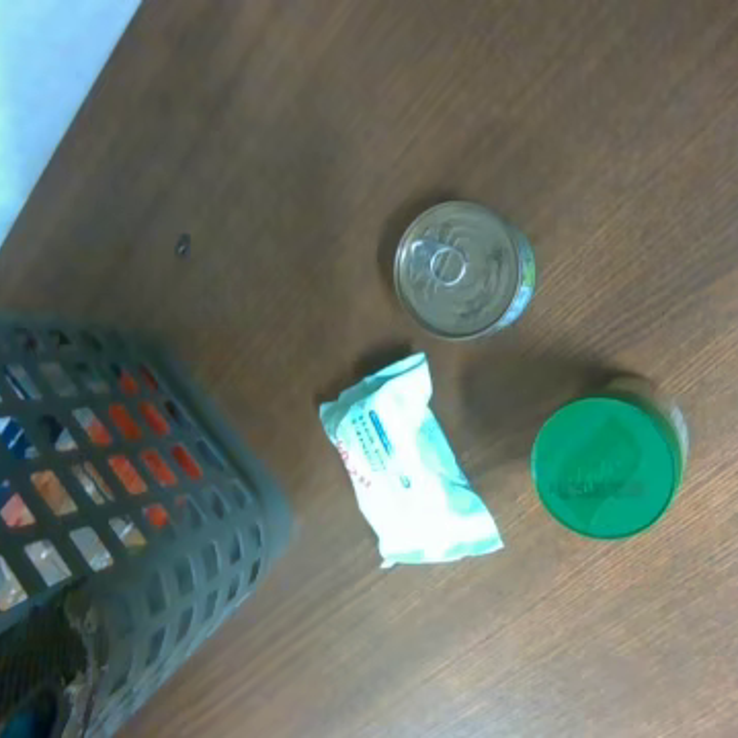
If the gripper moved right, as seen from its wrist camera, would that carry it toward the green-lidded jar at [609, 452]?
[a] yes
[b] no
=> a
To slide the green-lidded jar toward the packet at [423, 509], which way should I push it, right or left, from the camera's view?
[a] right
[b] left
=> b
